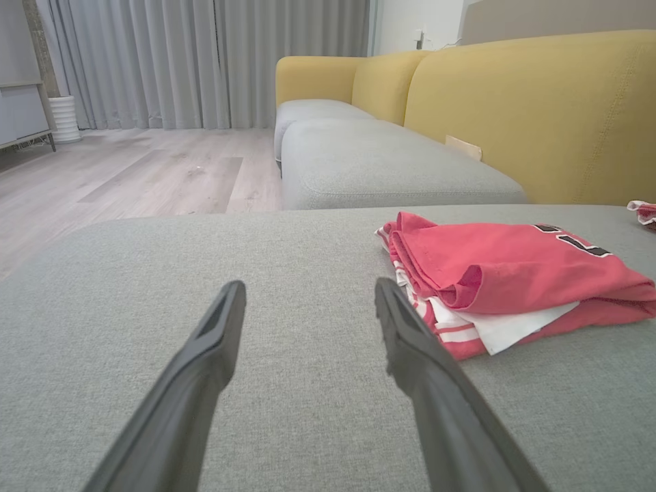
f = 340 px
estimated depth of the point at column 99, row 149 (m)	2.57
the garment located at column 506, row 280 depth (from camera) (m)	0.25
range to the point at column 303, row 79 (m)	2.77
the point at column 311, row 74 camera depth (m)	2.75
